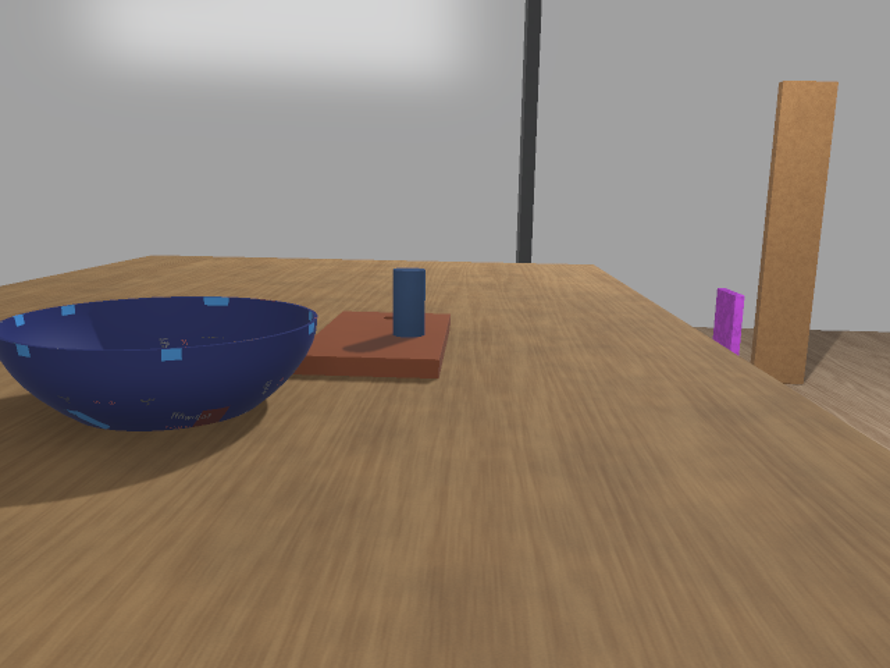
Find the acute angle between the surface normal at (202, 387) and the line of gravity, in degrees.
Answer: 59°
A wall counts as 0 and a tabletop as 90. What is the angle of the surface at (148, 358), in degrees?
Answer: 6°
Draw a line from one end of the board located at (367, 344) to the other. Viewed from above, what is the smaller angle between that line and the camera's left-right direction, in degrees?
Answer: 87°
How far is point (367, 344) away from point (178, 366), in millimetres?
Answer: 205 millimetres
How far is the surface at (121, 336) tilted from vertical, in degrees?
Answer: 32°
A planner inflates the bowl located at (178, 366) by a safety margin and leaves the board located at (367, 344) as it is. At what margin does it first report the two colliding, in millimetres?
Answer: 19 millimetres
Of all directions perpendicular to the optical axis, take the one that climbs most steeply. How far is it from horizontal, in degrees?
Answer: 79°
